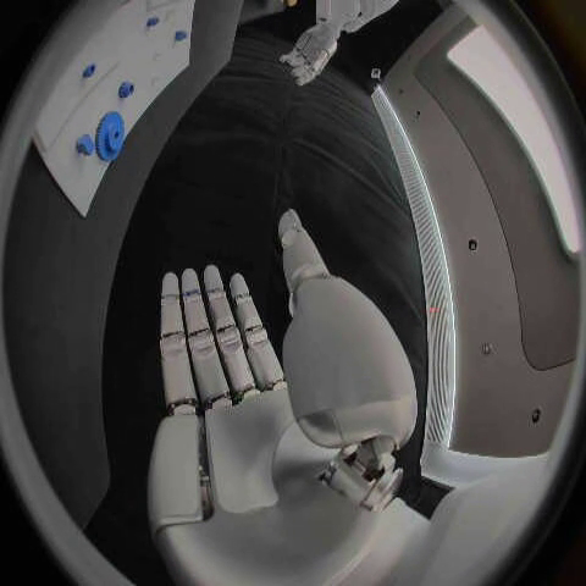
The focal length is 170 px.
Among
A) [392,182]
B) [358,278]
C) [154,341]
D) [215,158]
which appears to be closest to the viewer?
[154,341]

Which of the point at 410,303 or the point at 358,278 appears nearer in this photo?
the point at 358,278

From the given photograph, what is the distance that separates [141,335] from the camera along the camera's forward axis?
41.7 centimetres

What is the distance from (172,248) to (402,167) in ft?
5.978

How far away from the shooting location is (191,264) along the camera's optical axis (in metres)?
0.523

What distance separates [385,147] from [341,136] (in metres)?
0.657

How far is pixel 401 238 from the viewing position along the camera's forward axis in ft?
3.404

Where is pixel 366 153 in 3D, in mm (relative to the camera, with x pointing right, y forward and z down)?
(642, 1069, -907)

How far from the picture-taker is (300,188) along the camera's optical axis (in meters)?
0.766

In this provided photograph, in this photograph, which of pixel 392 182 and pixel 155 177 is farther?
pixel 392 182

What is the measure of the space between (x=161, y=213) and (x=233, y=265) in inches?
13.50

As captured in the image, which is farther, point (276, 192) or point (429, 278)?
point (429, 278)

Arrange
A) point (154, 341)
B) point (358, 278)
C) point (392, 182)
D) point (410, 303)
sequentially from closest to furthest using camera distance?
point (154, 341), point (358, 278), point (410, 303), point (392, 182)

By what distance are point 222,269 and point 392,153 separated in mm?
1814

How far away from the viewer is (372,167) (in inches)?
41.61

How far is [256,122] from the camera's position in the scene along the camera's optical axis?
731 millimetres

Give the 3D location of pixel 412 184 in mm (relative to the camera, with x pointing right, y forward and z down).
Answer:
(1113, 1110, -773)

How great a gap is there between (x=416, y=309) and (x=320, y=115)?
4.467 ft

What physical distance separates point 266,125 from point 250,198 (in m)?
0.456

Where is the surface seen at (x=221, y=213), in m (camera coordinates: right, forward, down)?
(-0.261, 0.594, -0.251)

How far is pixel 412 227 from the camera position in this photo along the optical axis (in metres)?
1.129

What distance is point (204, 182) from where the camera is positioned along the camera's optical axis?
22.90 inches

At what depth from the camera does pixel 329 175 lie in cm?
86.0
